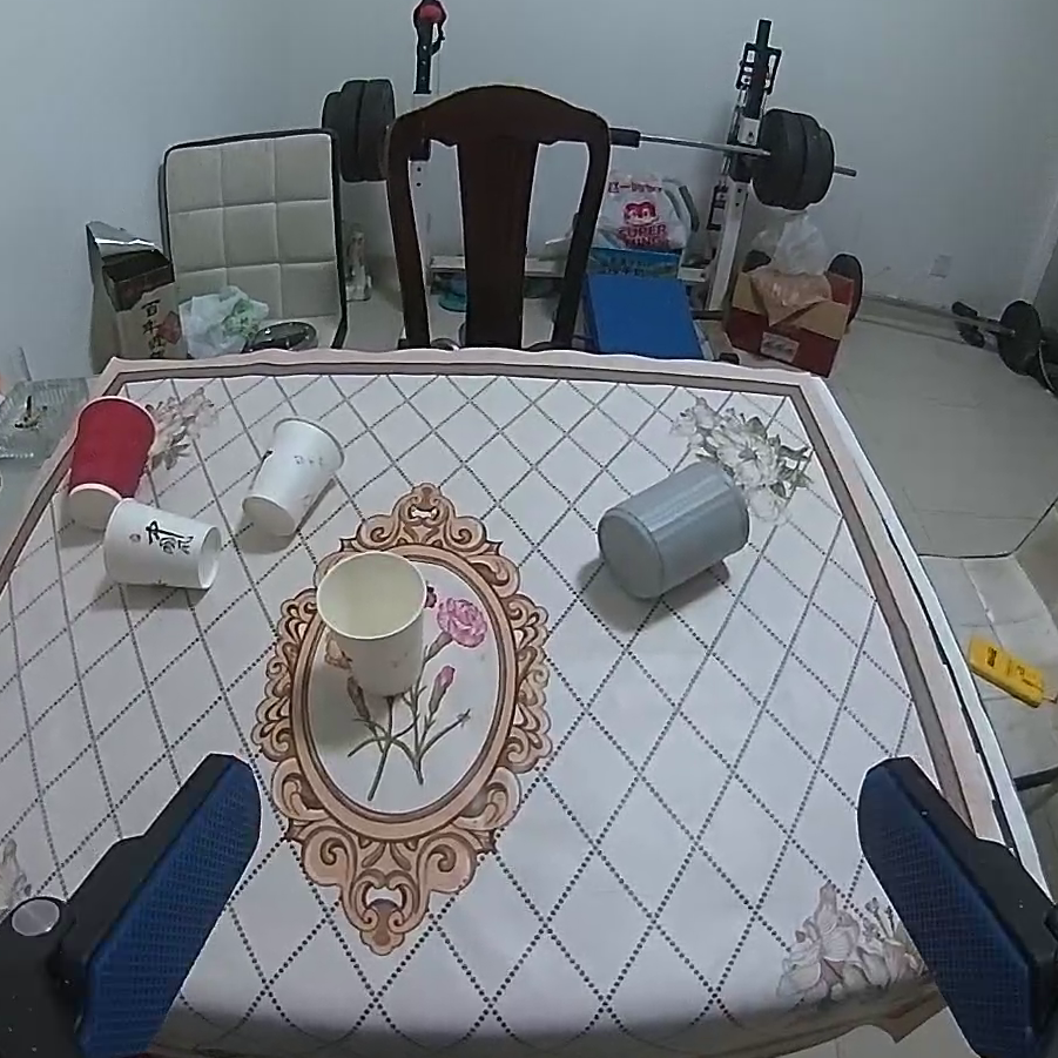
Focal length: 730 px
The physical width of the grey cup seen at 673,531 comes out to 8 cm.
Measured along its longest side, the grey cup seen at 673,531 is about 13 cm.
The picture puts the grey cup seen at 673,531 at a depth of 54 cm.
